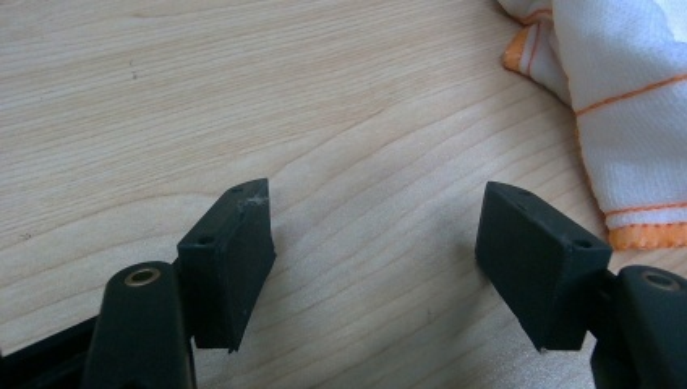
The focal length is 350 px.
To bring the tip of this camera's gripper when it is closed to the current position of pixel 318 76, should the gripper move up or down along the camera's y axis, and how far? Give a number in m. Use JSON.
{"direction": "up", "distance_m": 0.055}

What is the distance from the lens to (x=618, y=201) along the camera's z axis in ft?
0.35

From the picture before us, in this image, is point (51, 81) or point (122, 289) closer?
point (122, 289)

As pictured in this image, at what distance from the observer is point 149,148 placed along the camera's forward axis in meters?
0.12

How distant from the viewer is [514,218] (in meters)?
0.08

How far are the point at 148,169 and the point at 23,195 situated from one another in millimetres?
40

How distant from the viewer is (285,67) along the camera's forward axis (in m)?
0.14

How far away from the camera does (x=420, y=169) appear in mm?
120

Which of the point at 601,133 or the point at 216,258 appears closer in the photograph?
the point at 216,258

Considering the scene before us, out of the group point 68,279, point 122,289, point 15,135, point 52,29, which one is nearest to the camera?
point 122,289

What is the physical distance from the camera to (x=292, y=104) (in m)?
0.13

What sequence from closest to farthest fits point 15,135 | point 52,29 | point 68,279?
point 68,279, point 15,135, point 52,29

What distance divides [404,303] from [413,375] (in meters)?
0.02

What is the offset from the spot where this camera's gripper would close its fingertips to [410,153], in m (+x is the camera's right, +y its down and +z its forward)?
(0.014, -0.022, 0.010)

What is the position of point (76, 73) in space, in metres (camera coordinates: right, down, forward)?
(-0.108, -0.049, 0.141)

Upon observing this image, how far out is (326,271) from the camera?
10.3 cm

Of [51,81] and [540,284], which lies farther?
[51,81]

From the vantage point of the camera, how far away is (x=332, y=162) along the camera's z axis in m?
0.12

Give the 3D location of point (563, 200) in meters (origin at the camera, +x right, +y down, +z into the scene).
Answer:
(0.072, 0.002, 0.114)

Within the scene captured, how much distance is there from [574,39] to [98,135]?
0.546 ft

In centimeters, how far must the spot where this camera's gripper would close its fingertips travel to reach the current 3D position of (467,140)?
4.6

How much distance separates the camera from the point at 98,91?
0.14 metres

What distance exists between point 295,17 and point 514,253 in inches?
5.42

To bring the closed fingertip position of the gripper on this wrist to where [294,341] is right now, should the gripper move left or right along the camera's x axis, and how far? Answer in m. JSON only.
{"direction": "left", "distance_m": 0.023}

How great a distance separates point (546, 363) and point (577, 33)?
100 millimetres

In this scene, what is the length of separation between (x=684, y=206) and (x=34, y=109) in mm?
219

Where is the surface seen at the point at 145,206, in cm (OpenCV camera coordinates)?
(-6.4, 0.4, 11.3)
